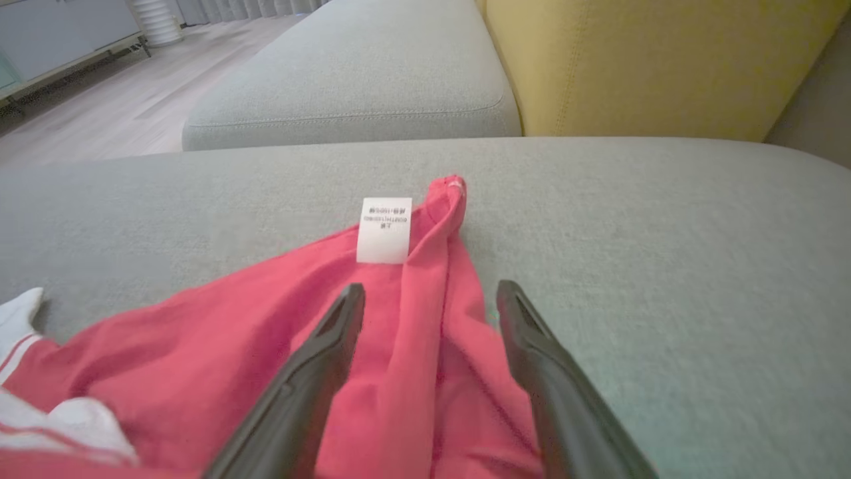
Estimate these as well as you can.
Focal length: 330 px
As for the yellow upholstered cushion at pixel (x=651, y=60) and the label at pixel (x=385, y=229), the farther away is the yellow upholstered cushion.
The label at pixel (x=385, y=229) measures 2.5 centimeters across.
